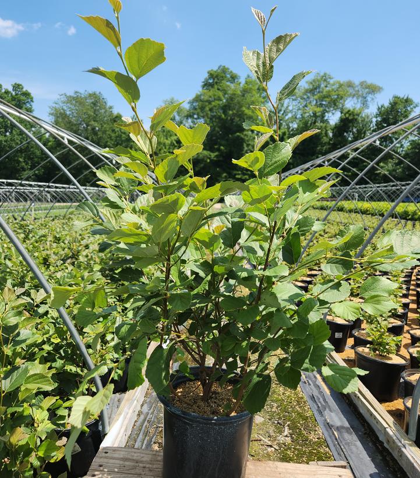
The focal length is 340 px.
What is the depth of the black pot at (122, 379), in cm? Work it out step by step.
Opposite edges: (125, 359), (125, 392)
Real span ≈ 25.6 cm
Span in the image = 392 − 359 = 33 px
Distance from the camera = focal length × real span / span in the image = 340 × 25.6 / 33 = 263.8 cm
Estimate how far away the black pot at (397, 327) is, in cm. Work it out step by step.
Opposite edges: (396, 319), (396, 336)
Real span ≈ 18.0 cm
Span in the image = 336 − 319 = 17 px
Distance from the camera = focal length × real span / span in the image = 340 × 18.0 / 17 = 360.0 cm
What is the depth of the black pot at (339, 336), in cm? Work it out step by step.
Opposite edges: (339, 318), (339, 352)
Real span ≈ 37.1 cm
Span in the image = 352 − 318 = 34 px
Distance from the camera = focal length × real span / span in the image = 340 × 37.1 / 34 = 371.0 cm
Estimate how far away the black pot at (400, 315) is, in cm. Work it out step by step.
Opposite edges: (406, 308), (406, 324)
Real span ≈ 19.5 cm
Span in the image = 324 − 308 = 16 px
Distance from the camera = focal length × real span / span in the image = 340 × 19.5 / 16 = 414.4 cm
